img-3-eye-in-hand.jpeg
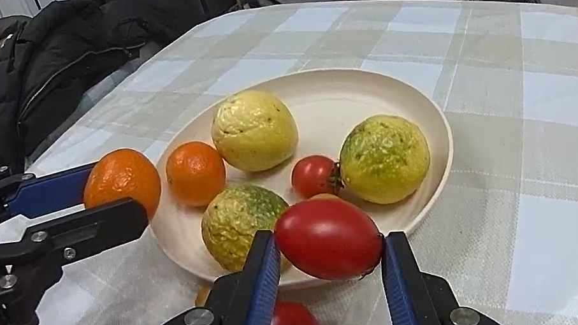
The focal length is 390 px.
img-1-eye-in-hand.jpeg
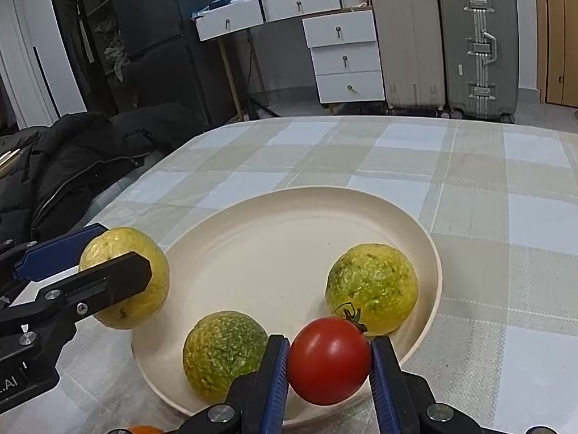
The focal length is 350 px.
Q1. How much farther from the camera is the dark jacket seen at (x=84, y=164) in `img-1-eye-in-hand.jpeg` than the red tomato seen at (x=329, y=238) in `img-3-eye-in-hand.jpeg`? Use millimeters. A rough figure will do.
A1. 424 millimetres

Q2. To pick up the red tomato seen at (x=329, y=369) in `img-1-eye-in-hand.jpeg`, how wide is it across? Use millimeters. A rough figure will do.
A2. about 28 millimetres

